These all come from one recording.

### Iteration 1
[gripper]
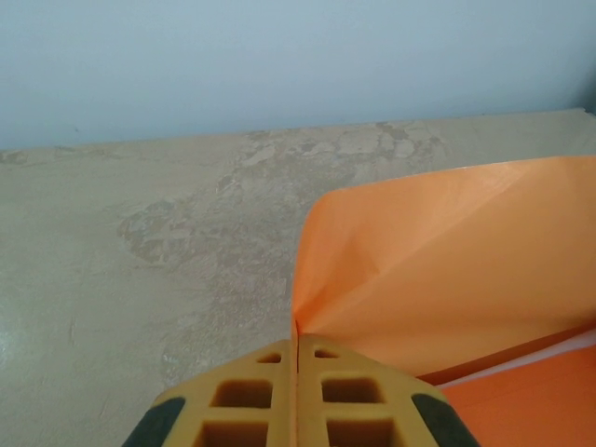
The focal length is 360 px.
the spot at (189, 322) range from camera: 26.8cm

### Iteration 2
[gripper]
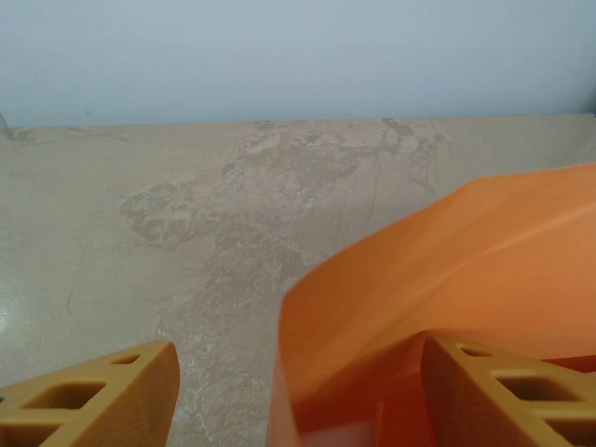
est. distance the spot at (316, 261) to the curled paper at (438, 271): 22.9cm

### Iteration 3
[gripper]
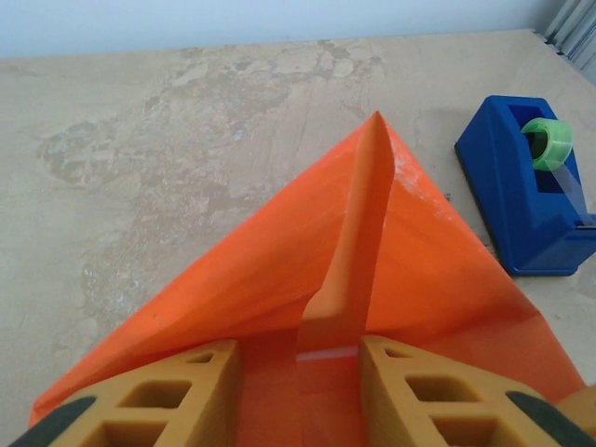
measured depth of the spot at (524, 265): 28.4cm
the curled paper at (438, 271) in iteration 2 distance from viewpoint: 8.4cm
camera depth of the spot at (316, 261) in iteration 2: 31.1cm
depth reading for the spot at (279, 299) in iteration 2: 28.2cm
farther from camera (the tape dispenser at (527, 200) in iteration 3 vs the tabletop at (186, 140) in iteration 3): the tabletop
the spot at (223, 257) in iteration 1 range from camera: 31.3cm
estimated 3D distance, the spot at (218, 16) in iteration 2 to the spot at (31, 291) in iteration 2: 34.1cm
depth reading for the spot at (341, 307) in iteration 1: 10.6cm
